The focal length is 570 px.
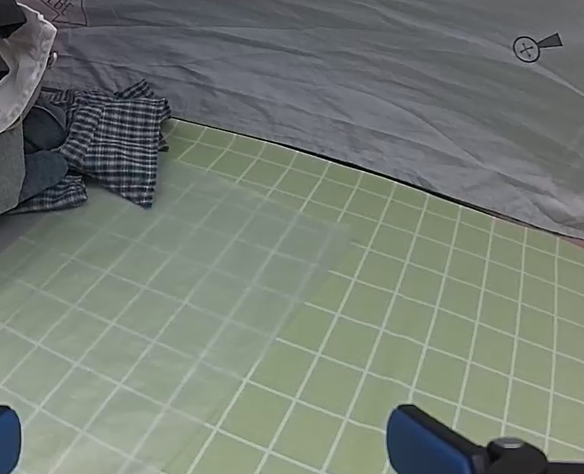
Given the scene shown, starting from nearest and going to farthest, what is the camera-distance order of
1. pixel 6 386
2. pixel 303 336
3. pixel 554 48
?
pixel 6 386, pixel 303 336, pixel 554 48

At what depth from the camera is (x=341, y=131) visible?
64.6cm

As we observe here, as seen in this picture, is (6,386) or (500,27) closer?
(6,386)

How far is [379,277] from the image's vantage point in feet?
1.65

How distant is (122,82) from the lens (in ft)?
2.36

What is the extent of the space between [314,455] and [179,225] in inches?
10.33

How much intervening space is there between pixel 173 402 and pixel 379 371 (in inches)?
6.07

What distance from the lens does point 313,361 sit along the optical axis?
0.42 meters

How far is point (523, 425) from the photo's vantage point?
0.39 m

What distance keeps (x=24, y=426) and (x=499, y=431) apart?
337 mm

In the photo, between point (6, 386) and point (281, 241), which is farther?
point (281, 241)

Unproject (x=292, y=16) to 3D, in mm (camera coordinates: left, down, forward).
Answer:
(-7, -252, 617)

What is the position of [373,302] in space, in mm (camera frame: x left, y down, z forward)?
(-70, 54, 475)

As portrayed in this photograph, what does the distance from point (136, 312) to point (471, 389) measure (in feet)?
0.88

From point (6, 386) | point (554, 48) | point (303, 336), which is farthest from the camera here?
point (554, 48)

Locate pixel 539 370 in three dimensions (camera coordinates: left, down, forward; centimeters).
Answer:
(-20.9, 10.6, 43.2)

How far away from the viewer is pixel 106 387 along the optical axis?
374mm

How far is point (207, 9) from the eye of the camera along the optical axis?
64.9 centimetres

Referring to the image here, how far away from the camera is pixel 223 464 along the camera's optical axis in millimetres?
340

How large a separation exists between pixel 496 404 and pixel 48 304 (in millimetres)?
363

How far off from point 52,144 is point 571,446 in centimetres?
55.0

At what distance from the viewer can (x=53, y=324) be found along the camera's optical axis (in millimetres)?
413

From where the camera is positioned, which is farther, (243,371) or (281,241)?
(281,241)
